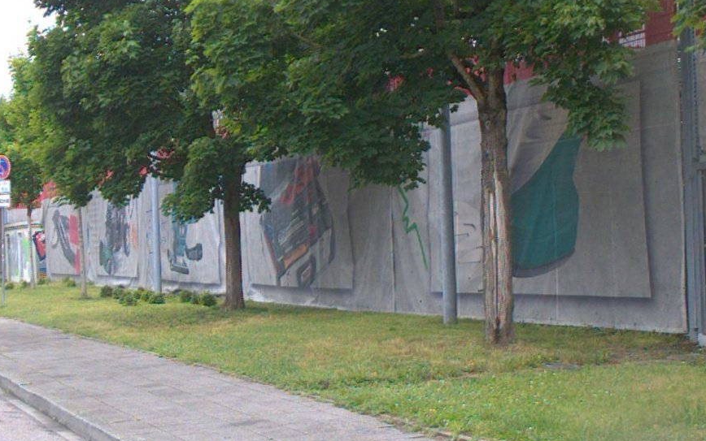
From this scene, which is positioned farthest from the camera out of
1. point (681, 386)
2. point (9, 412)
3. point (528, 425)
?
point (9, 412)

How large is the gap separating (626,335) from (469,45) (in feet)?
12.8

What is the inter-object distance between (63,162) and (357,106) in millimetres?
9547

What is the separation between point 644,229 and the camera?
54.0 feet

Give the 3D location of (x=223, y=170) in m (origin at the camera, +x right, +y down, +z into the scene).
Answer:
(-2.18, -0.79, 21.94)

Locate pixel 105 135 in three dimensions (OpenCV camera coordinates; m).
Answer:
(-4.48, -1.47, 23.55)

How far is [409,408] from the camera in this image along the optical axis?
36.0 ft

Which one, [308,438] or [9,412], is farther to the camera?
[9,412]

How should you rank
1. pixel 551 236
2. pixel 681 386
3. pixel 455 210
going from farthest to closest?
pixel 455 210
pixel 551 236
pixel 681 386

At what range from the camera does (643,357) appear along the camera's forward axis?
1476 centimetres

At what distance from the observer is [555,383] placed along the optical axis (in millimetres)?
11939

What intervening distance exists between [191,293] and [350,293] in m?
7.94

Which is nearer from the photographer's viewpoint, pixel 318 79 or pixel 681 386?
pixel 681 386

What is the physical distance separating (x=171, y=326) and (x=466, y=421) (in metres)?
13.3

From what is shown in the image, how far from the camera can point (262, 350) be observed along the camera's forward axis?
16.9 metres

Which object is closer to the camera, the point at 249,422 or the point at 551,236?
the point at 249,422

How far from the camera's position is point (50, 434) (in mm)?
12115

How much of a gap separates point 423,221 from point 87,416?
10.7 metres

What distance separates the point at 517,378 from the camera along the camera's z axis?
40.4 ft

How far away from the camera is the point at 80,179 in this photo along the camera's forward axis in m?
23.8

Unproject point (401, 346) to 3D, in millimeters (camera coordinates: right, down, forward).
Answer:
(575, 1445, 15794)

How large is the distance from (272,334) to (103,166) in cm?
586

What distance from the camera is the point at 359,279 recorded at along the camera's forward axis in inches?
961
